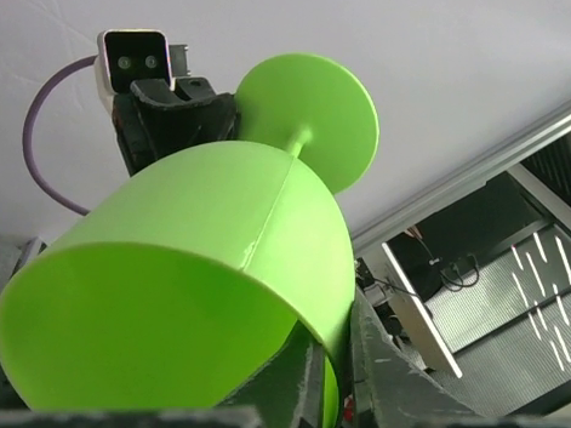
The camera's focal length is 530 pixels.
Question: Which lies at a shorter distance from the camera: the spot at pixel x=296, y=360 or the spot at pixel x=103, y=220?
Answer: The spot at pixel x=296, y=360

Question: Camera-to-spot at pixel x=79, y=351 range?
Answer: 14.5 centimeters

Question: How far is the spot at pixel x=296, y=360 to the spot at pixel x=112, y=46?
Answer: 32.2 centimeters

